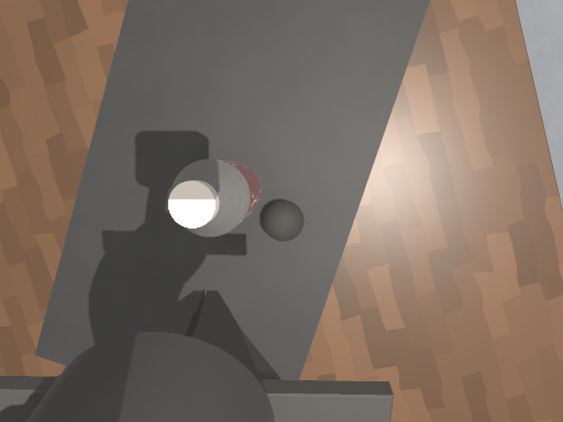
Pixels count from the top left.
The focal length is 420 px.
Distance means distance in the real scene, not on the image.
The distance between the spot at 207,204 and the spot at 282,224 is 133 mm.
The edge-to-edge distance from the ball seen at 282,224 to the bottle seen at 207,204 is 10 mm.
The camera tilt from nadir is 7 deg.
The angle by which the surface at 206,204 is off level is 0 deg.
